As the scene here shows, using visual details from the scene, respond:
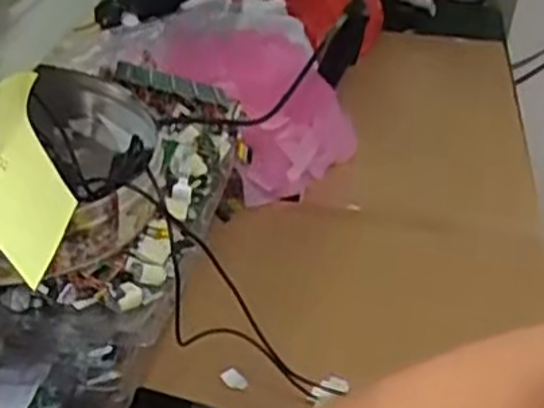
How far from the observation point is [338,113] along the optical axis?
3.987 feet

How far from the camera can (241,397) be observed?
0.803m

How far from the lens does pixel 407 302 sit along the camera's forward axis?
119.6cm

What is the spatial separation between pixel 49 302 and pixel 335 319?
664mm

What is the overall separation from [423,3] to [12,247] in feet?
5.892

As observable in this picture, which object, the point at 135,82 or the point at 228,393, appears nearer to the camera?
the point at 228,393

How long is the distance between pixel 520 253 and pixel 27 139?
0.859m

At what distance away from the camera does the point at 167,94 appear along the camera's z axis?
93.3cm

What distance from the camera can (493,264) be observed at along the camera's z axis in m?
1.120

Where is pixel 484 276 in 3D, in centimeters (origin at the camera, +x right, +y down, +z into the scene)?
(29.6, 10.2, 114.0)

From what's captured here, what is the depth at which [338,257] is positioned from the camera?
3.797 feet

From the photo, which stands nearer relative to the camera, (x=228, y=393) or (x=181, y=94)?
(x=228, y=393)

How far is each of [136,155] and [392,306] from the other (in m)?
0.643

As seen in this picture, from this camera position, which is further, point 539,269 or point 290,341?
point 290,341

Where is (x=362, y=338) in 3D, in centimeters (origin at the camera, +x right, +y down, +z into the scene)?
(14.1, 20.9, 126.0)

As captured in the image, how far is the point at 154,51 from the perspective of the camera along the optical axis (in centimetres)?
124.5

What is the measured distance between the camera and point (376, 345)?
1265 mm

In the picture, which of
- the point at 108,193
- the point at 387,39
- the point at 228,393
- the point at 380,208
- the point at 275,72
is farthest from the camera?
the point at 387,39

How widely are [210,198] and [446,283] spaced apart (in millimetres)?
453

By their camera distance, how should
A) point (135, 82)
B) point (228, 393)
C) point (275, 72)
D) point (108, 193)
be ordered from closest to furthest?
point (108, 193) → point (228, 393) → point (135, 82) → point (275, 72)

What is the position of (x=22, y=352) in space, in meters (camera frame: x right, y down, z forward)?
(-0.203, 0.120, 0.655)

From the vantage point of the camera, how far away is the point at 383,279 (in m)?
1.173

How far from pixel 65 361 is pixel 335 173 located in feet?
1.809
